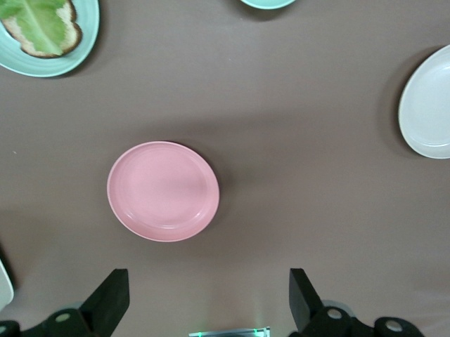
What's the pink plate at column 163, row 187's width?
About 7.7 inches.
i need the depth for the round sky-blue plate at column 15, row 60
About 16.0 inches.
